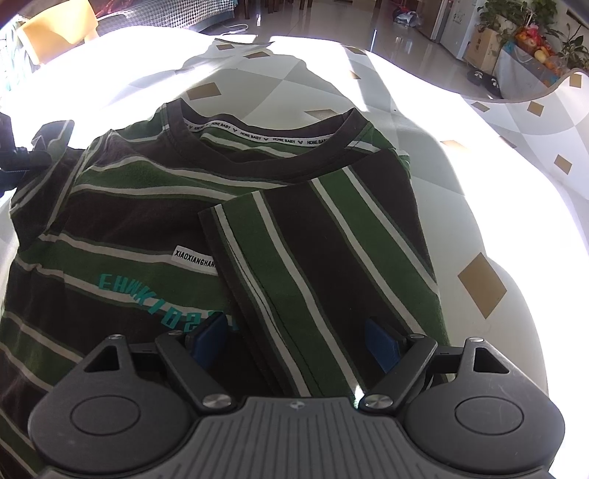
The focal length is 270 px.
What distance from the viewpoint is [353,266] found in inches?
7.11

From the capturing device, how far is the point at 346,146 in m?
0.217

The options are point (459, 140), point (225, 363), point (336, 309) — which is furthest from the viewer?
point (459, 140)

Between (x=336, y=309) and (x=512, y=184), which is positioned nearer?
(x=336, y=309)

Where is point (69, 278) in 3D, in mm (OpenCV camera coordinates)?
(-167, 17, 148)

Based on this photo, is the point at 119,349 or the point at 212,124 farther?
the point at 212,124

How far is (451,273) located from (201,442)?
20.5cm

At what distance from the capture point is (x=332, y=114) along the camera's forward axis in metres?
0.318

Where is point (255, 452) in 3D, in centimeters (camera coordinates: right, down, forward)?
(-0.8, 3.7, 4.1)

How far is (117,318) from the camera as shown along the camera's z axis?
0.474 feet

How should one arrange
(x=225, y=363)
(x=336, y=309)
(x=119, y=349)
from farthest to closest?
1. (x=336, y=309)
2. (x=225, y=363)
3. (x=119, y=349)

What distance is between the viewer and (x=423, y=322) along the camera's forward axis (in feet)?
0.528

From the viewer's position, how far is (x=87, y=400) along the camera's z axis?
4.5cm

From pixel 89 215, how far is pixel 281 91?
29.8 centimetres

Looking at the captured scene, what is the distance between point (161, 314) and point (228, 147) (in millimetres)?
149

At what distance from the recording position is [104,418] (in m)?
0.041

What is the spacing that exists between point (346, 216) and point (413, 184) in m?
0.094

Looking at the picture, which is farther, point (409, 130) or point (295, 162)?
point (409, 130)

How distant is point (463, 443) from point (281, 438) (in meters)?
0.037

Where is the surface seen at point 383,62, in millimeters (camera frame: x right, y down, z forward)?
(208, -466, 520)

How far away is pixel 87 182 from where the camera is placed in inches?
7.54

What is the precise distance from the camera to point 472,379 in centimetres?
5.7

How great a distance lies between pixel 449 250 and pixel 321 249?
0.111m
